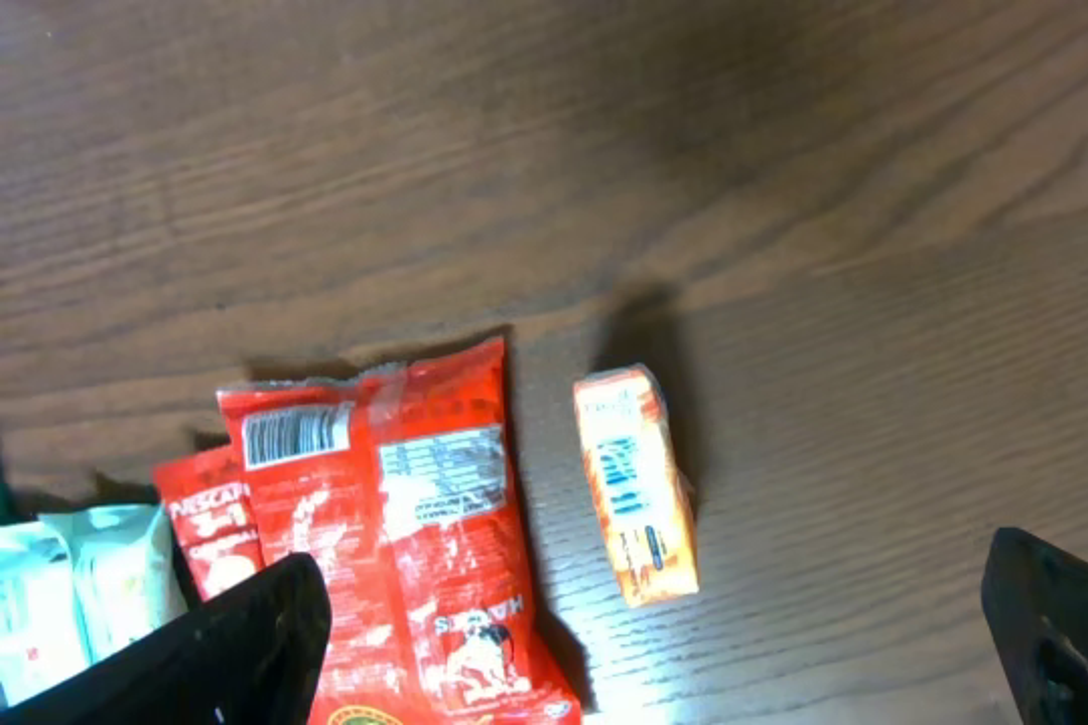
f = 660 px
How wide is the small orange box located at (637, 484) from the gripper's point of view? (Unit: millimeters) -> Around 29 mm across.
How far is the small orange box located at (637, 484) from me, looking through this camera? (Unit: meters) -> Looks like 0.208 m.
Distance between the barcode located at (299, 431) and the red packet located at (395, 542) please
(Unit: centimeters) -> Roughly 5.4 cm in a straight line.
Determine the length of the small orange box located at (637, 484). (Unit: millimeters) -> I'd say 77 mm.
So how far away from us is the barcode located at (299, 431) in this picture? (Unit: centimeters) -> That's 23.6 cm.
